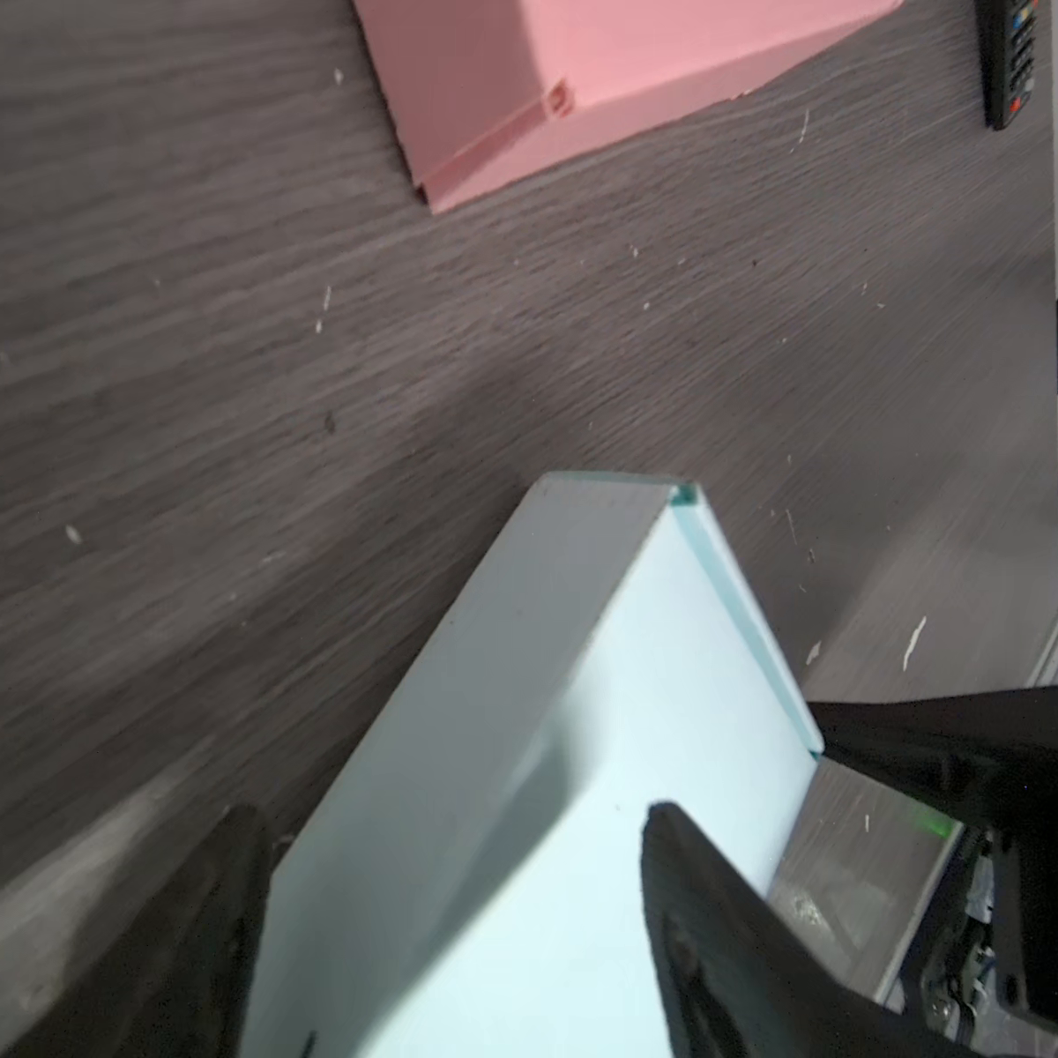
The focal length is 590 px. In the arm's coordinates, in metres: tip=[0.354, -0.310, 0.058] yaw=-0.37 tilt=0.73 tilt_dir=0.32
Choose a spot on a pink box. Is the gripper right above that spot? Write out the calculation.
Pink box: at (512, 82)
Where the gripper would land: (349, 762)
Gap right in the image ≈ 0.015 m
Gap up in the image ≈ 0.117 m
Image right, in the arm's axes = (cos(yaw), sin(yaw)) = (cos(-0.37), sin(-0.37)) = (0.932, -0.362)
Image up, in the arm's axes = (-sin(yaw), cos(yaw)) = (0.362, 0.932)
Move = gap right · image right + gap up · image up = 0.015 · (0.932, -0.362) + 0.117 · (0.362, 0.932) = (0.056, 0.104) m
New position = tip + move = (0.354, -0.310) + (0.056, 0.104) = (0.410, -0.206) m
Distance to move = √(0.056² + 0.104²) = 0.118 m
Lined up (within 0.02 m)? 0.118 ≥ 0.02, so no
